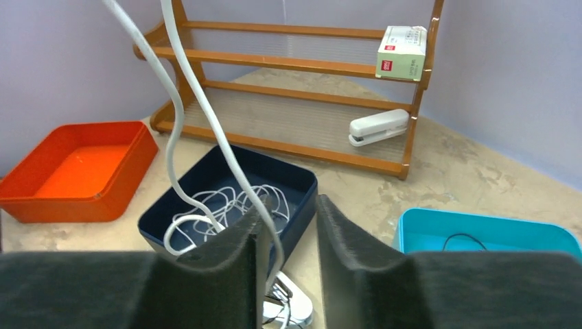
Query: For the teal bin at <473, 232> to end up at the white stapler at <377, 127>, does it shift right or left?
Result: left
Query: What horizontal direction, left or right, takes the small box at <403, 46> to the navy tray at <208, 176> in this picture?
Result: left
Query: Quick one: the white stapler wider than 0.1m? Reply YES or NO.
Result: NO
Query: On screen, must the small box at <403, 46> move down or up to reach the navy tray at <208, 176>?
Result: down
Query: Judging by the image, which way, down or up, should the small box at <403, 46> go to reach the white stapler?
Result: down
